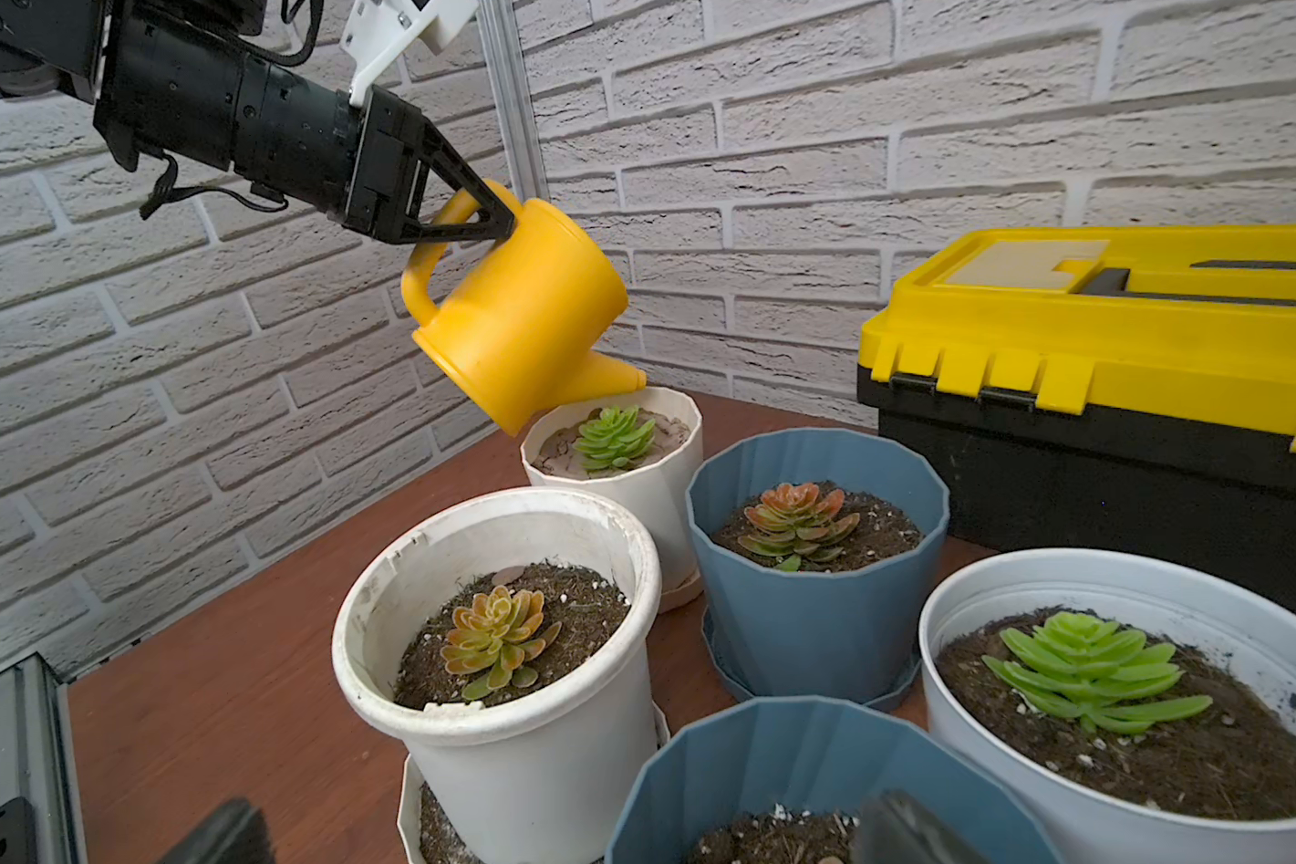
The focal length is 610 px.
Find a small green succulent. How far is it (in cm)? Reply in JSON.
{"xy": [1086, 668], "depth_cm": 23.8}
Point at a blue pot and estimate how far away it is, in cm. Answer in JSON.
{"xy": [819, 630], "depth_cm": 31.4}
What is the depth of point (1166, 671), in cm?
22.5
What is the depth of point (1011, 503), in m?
0.424
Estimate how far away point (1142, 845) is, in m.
0.187
